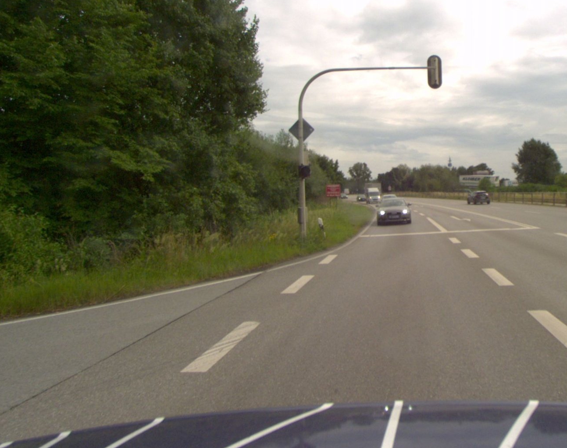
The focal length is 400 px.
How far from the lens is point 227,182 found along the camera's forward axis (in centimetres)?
1616

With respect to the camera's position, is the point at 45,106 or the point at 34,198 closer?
the point at 45,106

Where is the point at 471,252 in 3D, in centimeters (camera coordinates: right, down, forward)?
(514, 81, 1007)

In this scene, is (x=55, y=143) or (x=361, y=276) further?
(x=55, y=143)

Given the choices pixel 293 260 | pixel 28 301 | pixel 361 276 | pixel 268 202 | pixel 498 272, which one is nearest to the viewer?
pixel 498 272

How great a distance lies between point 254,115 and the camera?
15.8 meters

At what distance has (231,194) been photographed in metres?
15.3

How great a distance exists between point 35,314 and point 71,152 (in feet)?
17.4

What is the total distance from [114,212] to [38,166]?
185cm

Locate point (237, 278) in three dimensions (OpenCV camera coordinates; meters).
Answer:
(-0.83, 1.17, 9.50)

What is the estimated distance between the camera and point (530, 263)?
307 inches

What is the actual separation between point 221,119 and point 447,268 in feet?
33.0

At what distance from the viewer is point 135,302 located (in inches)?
319

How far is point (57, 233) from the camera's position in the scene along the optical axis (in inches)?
451

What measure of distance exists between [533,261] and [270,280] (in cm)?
580

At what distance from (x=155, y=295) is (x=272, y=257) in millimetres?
3108

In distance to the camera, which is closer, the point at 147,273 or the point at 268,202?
the point at 147,273

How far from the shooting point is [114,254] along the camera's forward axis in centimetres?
1184

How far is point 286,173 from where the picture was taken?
32962 mm

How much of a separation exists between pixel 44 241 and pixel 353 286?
7.52 meters

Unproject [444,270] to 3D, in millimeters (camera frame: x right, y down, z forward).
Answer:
(3464, 1027, 8065)

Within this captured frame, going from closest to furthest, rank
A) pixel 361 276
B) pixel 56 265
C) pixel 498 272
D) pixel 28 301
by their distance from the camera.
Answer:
pixel 498 272 → pixel 28 301 → pixel 361 276 → pixel 56 265

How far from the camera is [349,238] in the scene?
15692 mm
